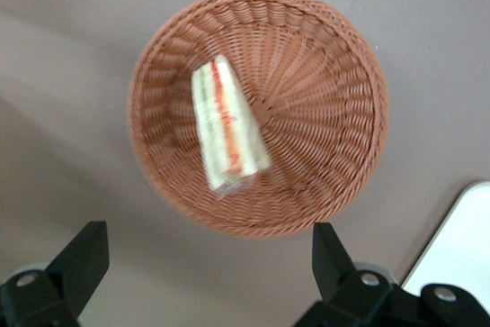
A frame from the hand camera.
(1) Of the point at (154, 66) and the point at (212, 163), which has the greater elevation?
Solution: point at (212, 163)
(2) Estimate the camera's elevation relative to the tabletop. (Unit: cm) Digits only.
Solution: 43.4
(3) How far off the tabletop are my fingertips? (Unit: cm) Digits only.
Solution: 29.0
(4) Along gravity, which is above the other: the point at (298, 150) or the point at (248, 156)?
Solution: point at (248, 156)
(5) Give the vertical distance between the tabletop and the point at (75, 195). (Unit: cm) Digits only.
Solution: 0.0
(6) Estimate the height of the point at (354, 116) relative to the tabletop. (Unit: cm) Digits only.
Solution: 2.7
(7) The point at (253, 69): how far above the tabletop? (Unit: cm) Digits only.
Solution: 1.7
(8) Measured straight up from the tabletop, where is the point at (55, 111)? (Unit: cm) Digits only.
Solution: 0.0
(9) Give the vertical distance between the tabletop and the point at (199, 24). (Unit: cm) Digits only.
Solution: 3.8
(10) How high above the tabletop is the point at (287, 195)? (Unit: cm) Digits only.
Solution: 2.1
